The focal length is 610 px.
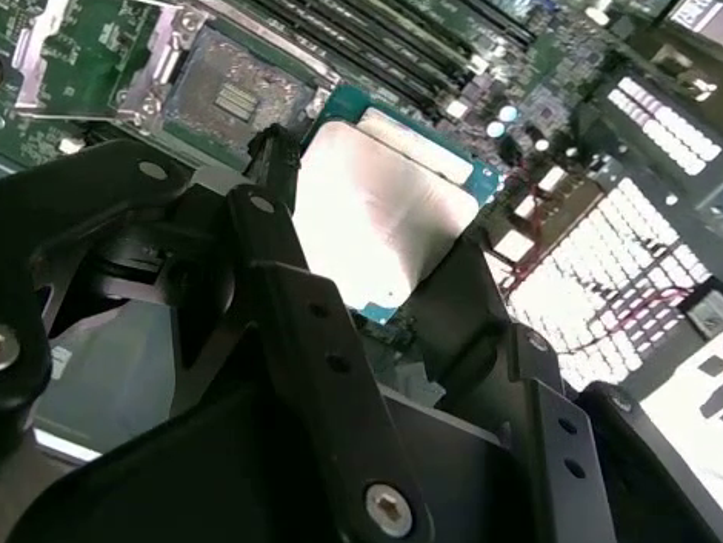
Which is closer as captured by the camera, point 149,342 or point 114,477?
point 114,477

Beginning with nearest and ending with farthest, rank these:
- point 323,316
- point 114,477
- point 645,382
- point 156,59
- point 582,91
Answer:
point 114,477 < point 323,316 < point 645,382 < point 156,59 < point 582,91

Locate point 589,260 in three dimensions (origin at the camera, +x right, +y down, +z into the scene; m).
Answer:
(0.100, -0.005, 0.275)

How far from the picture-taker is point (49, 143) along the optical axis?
30.1 centimetres

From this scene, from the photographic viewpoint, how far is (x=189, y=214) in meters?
0.109

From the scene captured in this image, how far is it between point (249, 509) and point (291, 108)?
25.1 cm

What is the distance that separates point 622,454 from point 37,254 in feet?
0.327

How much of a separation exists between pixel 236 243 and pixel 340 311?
0.89 inches

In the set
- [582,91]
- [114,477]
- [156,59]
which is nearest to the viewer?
[114,477]

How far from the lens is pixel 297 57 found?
27.9 cm

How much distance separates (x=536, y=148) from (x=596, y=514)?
0.820 feet

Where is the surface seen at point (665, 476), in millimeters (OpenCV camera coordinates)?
(49, 33, 103)

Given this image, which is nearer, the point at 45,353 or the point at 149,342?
the point at 45,353

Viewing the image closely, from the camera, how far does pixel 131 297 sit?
0.341 ft

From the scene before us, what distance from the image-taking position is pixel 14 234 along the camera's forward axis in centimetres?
7.7

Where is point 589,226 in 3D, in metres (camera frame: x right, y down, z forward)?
(0.105, -0.021, 0.286)

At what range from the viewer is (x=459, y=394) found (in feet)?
0.423

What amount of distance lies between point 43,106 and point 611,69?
0.275m

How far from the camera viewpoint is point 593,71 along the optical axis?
0.289 meters

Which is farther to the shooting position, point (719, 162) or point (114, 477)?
point (719, 162)

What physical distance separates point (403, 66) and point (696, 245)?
0.473ft

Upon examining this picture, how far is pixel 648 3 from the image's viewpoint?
272mm

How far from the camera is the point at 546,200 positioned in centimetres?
31.0
